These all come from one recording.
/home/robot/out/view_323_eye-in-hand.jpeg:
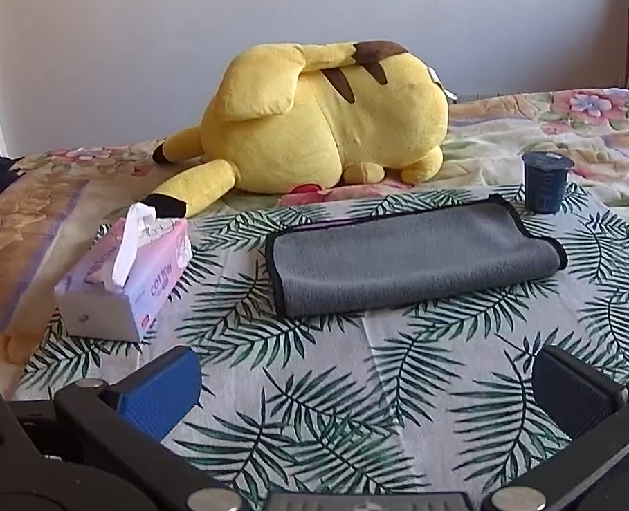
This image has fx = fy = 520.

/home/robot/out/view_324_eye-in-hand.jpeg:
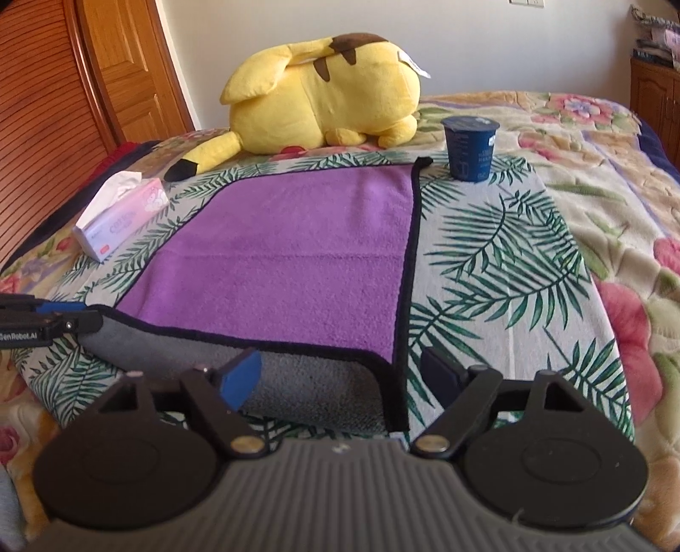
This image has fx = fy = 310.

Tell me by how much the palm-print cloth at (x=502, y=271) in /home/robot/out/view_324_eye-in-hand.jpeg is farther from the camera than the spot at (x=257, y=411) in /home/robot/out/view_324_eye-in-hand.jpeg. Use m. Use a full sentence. Subtracting the depth of the spot at (x=257, y=411) in /home/robot/out/view_324_eye-in-hand.jpeg from that of the palm-print cloth at (x=502, y=271) in /home/robot/out/view_324_eye-in-hand.jpeg gives 0.055 metres.
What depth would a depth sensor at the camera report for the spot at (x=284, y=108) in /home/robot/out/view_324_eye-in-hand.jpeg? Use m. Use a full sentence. The camera is separated from the spot at (x=284, y=108) in /home/robot/out/view_324_eye-in-hand.jpeg by 0.500 metres.
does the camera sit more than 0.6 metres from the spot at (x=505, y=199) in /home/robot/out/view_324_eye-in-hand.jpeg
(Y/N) N.
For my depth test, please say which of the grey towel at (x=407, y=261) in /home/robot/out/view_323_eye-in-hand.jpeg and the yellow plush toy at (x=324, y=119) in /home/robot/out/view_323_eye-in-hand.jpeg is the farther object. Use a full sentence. Comparing how far the grey towel at (x=407, y=261) in /home/robot/out/view_323_eye-in-hand.jpeg and the yellow plush toy at (x=324, y=119) in /home/robot/out/view_323_eye-in-hand.jpeg are from the camera, the farther is the yellow plush toy.
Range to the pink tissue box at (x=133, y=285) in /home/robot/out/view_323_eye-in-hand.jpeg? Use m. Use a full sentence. In camera coordinates, the pink tissue box at (x=133, y=285) in /home/robot/out/view_323_eye-in-hand.jpeg has a depth of 0.441 metres.
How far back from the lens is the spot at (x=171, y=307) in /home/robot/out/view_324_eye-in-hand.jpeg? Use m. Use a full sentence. From where the picture was taken, the spot at (x=171, y=307) in /home/robot/out/view_324_eye-in-hand.jpeg is about 0.245 metres away.
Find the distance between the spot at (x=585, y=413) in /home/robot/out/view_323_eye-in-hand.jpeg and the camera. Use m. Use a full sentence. From the look of it, the spot at (x=585, y=413) in /home/robot/out/view_323_eye-in-hand.jpeg is 0.100 metres from the camera.
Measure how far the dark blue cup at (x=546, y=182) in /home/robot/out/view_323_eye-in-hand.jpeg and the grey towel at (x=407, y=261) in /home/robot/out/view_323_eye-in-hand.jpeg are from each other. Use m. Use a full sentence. The distance of the dark blue cup at (x=546, y=182) in /home/robot/out/view_323_eye-in-hand.jpeg from the grey towel at (x=407, y=261) in /home/robot/out/view_323_eye-in-hand.jpeg is about 0.221 metres.
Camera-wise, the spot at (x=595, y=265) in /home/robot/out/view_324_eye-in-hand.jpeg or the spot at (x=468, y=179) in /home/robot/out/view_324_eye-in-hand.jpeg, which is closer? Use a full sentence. Between the spot at (x=595, y=265) in /home/robot/out/view_324_eye-in-hand.jpeg and the spot at (x=468, y=179) in /home/robot/out/view_324_eye-in-hand.jpeg, the lens is nearest to the spot at (x=595, y=265) in /home/robot/out/view_324_eye-in-hand.jpeg.
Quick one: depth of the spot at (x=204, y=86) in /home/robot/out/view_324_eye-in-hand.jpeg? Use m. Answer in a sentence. The distance between the camera and the spot at (x=204, y=86) in /home/robot/out/view_324_eye-in-hand.jpeg comes out to 1.487 metres.
